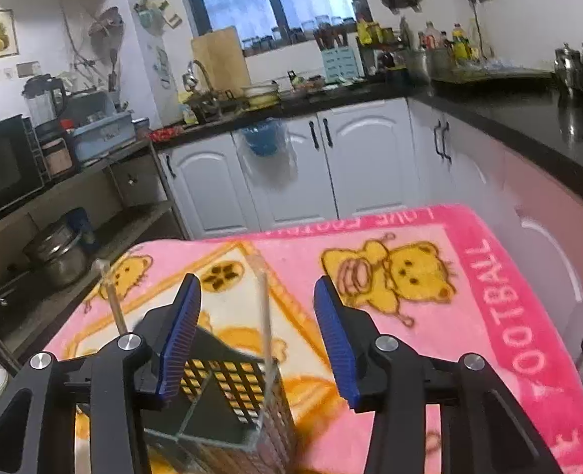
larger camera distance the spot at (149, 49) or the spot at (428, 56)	spot at (149, 49)
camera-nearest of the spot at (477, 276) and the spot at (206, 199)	spot at (477, 276)
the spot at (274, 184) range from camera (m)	1.46
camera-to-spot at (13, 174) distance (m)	0.63
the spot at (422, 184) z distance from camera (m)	1.27
